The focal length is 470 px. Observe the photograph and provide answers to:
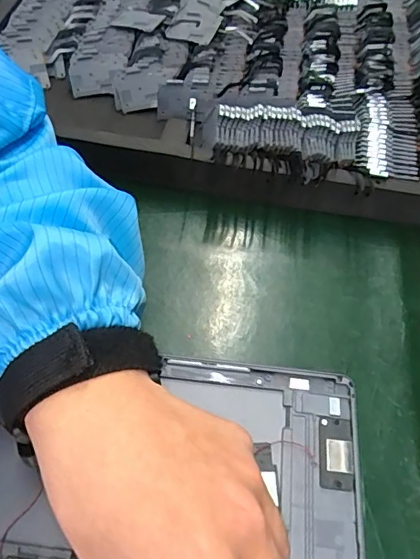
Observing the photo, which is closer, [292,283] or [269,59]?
[292,283]

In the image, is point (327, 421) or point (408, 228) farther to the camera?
point (408, 228)

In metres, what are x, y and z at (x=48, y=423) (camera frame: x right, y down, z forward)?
(-0.062, 0.055, 0.190)

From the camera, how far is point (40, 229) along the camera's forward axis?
206mm

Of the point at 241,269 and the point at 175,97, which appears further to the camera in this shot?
the point at 175,97

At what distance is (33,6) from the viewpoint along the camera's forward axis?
45.4 centimetres

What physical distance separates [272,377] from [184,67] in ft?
0.93

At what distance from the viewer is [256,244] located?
378mm

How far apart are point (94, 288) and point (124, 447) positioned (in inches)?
2.67

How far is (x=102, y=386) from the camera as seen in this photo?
0.20 metres

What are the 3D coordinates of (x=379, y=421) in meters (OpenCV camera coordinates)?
(0.108, 0.090, 0.304)

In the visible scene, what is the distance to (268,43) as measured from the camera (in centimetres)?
43.2

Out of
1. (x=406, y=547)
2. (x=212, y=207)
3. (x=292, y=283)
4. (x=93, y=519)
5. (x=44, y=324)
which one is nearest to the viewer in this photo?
(x=93, y=519)

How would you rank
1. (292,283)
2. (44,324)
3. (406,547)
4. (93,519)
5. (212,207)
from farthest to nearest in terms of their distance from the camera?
(212,207)
(292,283)
(406,547)
(44,324)
(93,519)

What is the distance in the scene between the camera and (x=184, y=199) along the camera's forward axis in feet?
1.29

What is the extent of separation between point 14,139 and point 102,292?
12.2 cm

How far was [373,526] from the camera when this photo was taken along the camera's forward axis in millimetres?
275

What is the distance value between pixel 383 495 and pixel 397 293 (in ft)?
0.46

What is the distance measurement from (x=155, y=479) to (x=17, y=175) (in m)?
0.17

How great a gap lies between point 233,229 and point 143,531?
24.9cm

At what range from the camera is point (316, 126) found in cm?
37.5

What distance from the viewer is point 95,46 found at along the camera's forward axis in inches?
16.73

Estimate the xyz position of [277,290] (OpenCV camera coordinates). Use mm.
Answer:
(50, 8, 352)
